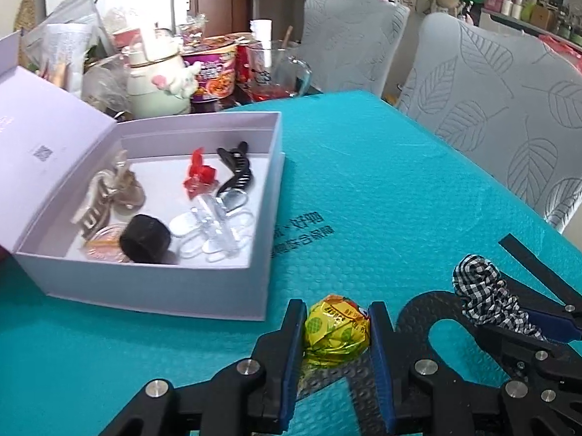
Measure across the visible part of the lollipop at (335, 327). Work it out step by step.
Physical size: about 2.7 cm
Opposite edges: (335, 294), (337, 366)
Size in pixels = sqrt((337 - 335)^2 + (366 - 294)^2) = 72 px
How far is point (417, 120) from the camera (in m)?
0.55
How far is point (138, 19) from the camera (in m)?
0.50
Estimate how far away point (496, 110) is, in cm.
44.6
